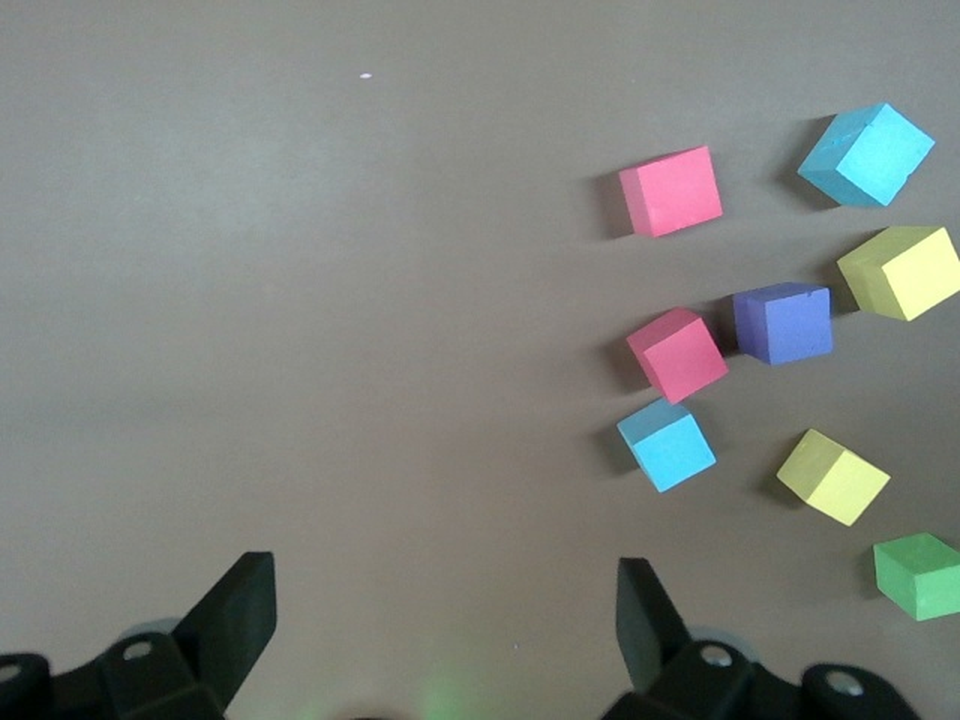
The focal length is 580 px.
**Question:** To avoid crossing, the arm entering from the image's left edge should take which object, the yellow block @ (902, 273) or the light-blue block @ (665, 438)?
**Answer:** the light-blue block

**Question:** Scanning the image from left to right, is the green block @ (918, 569) passed before the light-blue block @ (665, 438)?
**Answer:** no

**Question:** Using top-left origin pixel coordinates, which of the yellow block @ (902, 273) or the green block @ (918, 569) has the maximum vertical coordinate?
**Answer:** the green block

**Question:** If you slide a card upward over the picture from the bottom, which of the green block @ (918, 569) or the light-blue block @ (665, 438) disappears sooner?
**Answer:** the green block

